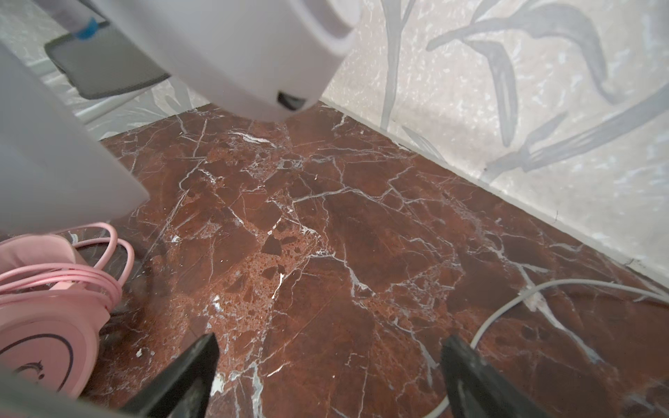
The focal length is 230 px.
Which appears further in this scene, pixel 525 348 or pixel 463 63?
pixel 463 63

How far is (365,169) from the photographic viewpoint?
363 millimetres

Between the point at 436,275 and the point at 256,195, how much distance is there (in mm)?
252

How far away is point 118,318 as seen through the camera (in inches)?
9.27

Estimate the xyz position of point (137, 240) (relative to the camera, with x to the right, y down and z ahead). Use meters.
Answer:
(-0.242, 0.035, 0.302)

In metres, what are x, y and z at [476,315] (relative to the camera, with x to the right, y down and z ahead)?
(0.137, 0.090, 0.214)

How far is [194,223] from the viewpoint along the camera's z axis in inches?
12.37

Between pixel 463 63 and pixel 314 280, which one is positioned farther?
pixel 463 63

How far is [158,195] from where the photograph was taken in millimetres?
359

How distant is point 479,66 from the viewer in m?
0.301

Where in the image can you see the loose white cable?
(505, 307)

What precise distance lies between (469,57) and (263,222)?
0.335 m

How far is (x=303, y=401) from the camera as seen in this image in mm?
182

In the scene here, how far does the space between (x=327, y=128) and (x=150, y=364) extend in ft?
1.324

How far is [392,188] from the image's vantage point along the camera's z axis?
33.3cm

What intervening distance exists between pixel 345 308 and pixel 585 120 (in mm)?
308

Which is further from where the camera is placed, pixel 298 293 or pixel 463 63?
pixel 463 63

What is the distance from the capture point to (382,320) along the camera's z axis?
0.714 ft

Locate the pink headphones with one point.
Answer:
(39,326)
